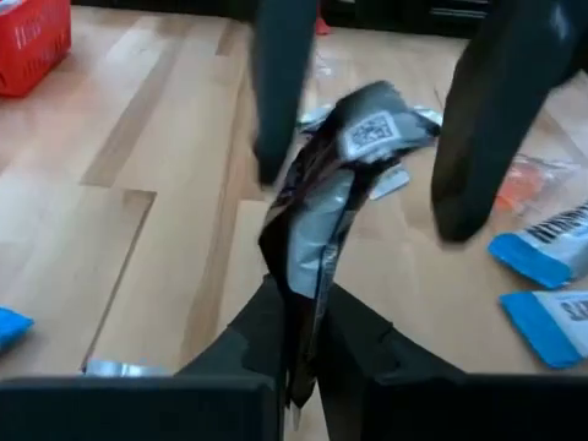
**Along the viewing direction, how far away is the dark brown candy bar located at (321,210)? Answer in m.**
Around 0.079 m

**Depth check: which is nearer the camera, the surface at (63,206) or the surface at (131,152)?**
The surface at (63,206)

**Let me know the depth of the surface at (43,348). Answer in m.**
Around 0.137 m

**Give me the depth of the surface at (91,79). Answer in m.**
Around 0.285 m

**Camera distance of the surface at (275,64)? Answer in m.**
Around 0.074 m

